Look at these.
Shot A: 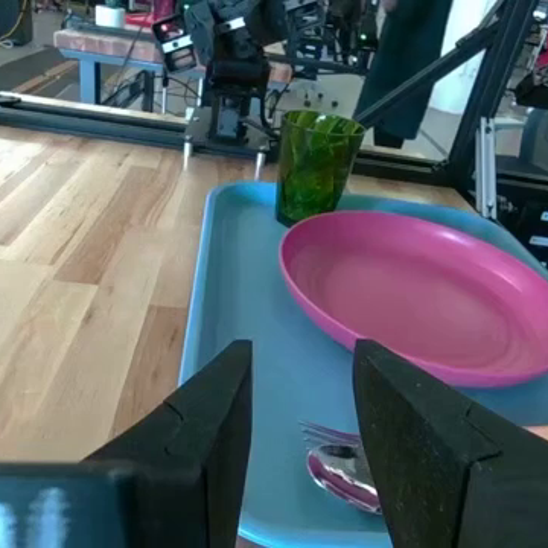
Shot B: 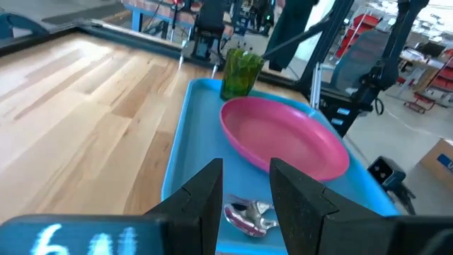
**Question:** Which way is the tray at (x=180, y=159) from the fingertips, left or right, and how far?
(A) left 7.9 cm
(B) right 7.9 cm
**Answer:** A

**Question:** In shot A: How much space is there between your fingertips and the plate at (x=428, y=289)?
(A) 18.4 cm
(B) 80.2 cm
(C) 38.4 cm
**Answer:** C

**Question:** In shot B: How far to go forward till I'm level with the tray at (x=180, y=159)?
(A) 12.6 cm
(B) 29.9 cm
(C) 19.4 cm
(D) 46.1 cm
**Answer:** C

